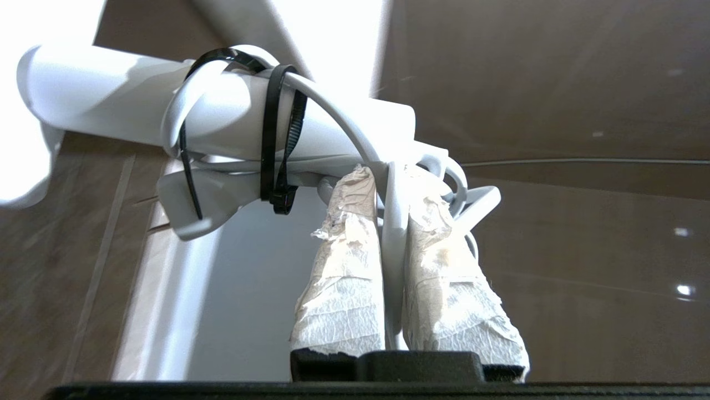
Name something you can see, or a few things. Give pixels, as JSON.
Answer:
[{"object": "white hair dryer", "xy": [110, 105]}]

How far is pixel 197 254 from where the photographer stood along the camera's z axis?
1.623 ft

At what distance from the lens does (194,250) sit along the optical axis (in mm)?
491
